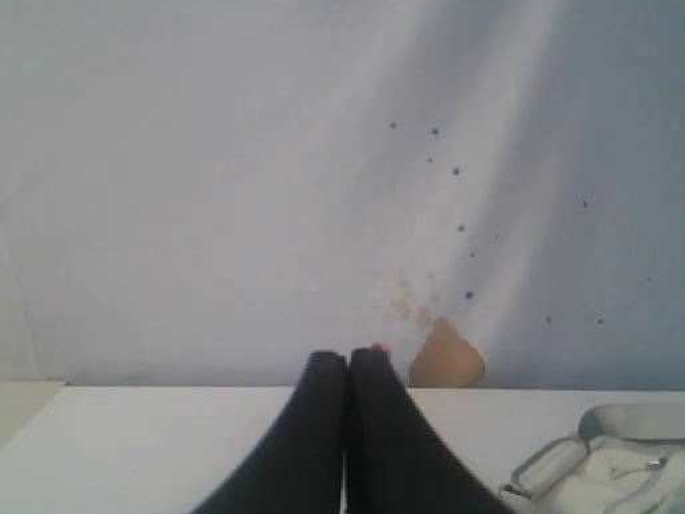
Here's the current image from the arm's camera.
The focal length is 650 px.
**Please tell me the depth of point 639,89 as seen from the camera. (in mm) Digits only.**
847

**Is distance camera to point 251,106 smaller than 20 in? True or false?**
False.

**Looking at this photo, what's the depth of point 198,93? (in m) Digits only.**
0.919

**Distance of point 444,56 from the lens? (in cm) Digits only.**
86.4

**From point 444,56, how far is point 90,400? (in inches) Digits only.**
30.1

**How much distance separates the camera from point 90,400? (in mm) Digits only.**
1069

